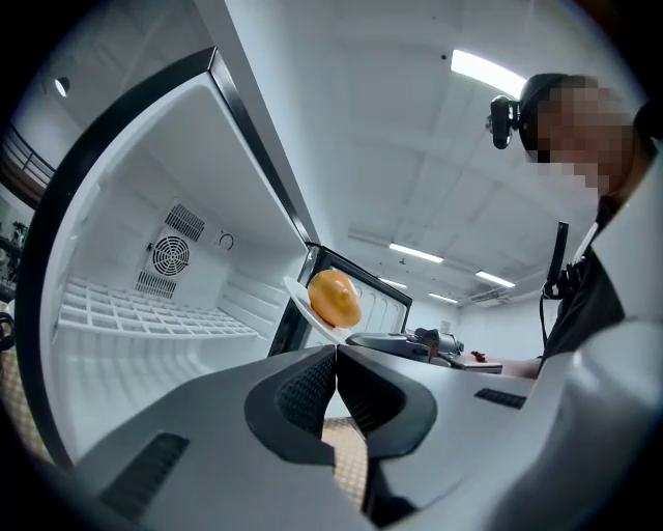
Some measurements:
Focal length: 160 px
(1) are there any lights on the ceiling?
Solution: yes, there are several bright lights on the ceiling.
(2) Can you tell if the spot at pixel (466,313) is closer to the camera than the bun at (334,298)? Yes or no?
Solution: No
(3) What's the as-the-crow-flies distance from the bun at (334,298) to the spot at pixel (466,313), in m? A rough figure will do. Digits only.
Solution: 7.6
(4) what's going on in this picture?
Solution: a robot gripper's wide-angle camera looks past its jaws at an open, empty fridge-like cabinet, a white plate with a round golden-brown item on it, and a person wearing head-mounted gear on the right.
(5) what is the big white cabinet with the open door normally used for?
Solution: keeping food cold
